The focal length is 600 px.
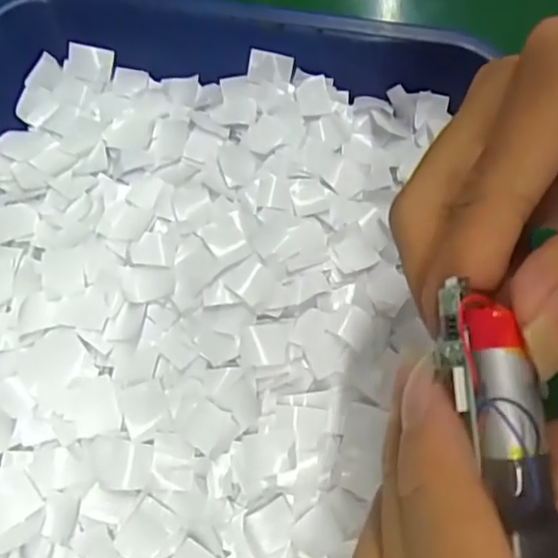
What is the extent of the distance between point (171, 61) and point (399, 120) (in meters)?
0.113

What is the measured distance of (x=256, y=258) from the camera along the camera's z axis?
238 mm

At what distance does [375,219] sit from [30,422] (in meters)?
0.152

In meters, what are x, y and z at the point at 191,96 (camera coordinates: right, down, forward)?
(-0.042, -0.088, 0.288)

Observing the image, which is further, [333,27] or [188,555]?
[333,27]

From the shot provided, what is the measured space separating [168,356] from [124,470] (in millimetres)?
42

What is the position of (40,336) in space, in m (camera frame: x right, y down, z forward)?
(-0.087, 0.021, 0.236)

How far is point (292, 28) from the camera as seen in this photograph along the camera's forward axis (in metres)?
0.268

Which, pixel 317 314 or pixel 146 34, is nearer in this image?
pixel 317 314

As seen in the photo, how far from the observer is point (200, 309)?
23.5 centimetres

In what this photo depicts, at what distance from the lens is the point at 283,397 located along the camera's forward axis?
233 millimetres

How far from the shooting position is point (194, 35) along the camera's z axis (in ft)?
0.913

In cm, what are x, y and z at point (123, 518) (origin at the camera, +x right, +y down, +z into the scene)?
(-5.4, 8.4, 23.1)

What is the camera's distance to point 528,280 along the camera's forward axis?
0.389ft

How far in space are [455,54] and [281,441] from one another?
185 mm

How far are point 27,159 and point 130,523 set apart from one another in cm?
15.4

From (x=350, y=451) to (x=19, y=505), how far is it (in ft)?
0.396

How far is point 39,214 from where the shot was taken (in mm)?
255

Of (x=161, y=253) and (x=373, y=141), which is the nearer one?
(x=161, y=253)

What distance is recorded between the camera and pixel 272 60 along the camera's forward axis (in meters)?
0.276

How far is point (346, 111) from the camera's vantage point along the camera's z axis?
0.275m
